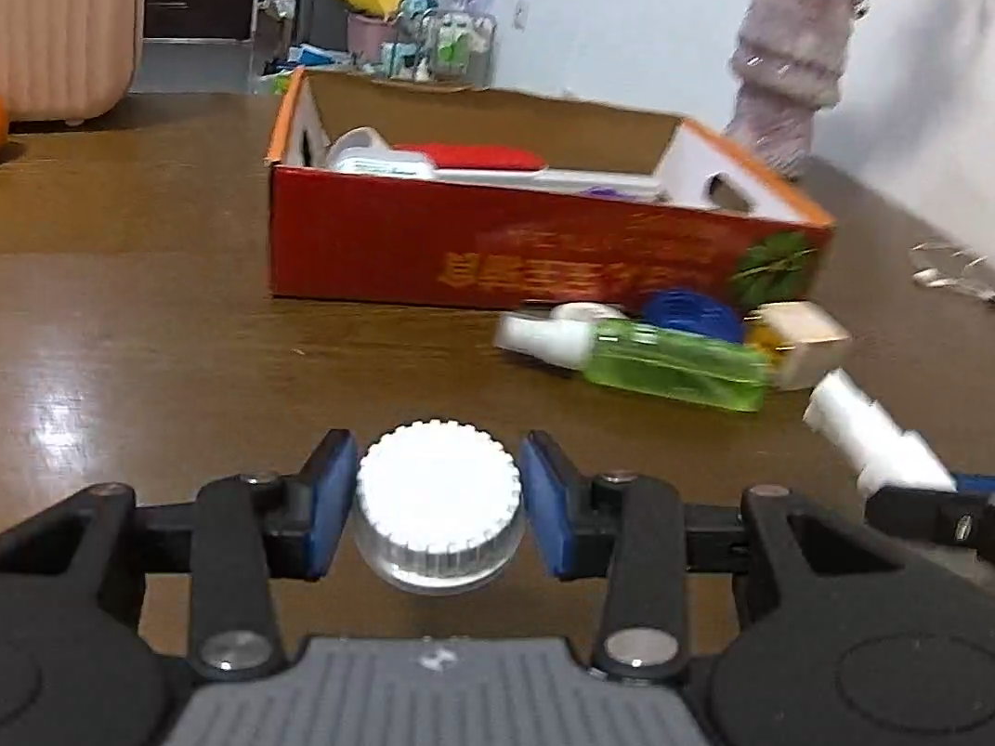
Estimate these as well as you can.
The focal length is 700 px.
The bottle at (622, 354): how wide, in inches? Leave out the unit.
1.3
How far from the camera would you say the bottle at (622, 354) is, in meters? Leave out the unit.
0.315
